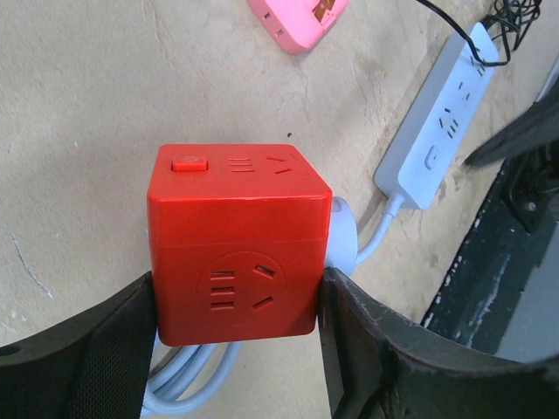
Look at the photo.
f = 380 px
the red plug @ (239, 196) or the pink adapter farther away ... The pink adapter
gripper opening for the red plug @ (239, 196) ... 0.057 m
